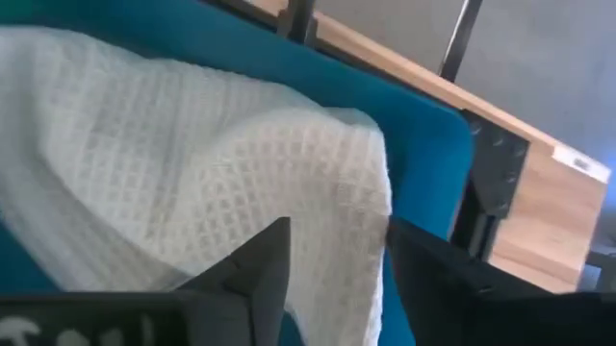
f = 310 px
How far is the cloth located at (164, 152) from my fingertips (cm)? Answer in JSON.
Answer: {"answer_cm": 9.5}
